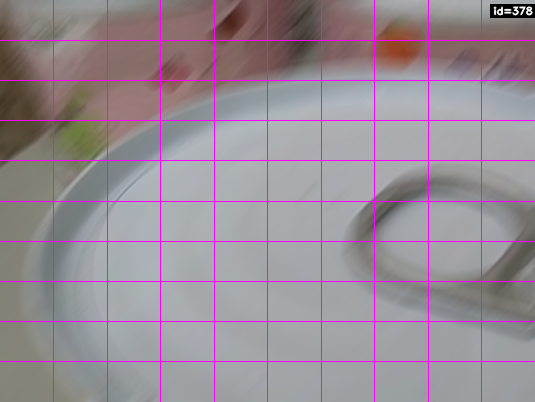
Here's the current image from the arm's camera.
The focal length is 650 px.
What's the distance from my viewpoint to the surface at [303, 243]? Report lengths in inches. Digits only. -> 2.7
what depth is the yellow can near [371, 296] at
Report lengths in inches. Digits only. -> 2.4
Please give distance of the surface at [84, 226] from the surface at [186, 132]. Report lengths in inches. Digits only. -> 0.8
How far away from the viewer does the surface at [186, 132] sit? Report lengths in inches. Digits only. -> 3.6
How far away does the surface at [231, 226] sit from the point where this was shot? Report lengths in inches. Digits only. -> 2.8
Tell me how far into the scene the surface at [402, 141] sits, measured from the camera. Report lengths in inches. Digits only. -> 3.2
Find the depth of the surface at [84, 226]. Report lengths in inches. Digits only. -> 3.0
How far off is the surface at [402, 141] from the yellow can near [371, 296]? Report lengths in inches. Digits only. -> 1.1
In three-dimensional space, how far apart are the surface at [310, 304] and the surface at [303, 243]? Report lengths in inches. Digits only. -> 0.4
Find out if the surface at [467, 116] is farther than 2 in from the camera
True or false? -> true
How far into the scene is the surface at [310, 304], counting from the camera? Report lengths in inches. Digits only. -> 2.4
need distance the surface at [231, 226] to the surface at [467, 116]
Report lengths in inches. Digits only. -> 1.4
